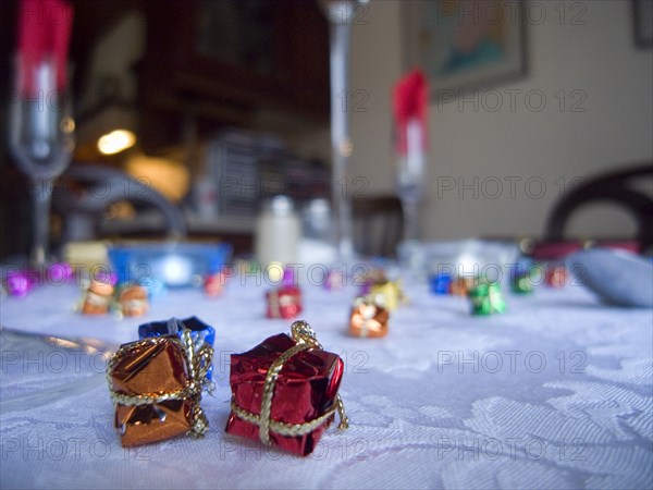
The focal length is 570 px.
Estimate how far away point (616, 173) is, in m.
0.767
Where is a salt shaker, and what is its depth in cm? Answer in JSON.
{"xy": [278, 232], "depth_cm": 52.7}
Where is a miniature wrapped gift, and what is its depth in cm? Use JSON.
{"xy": [286, 391], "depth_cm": 11.6}
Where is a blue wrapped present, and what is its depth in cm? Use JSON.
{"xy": [176, 329], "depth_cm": 14.1}
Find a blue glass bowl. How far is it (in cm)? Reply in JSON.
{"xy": [168, 262], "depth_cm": 38.2}
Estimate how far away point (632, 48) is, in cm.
73.1
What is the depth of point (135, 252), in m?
0.359
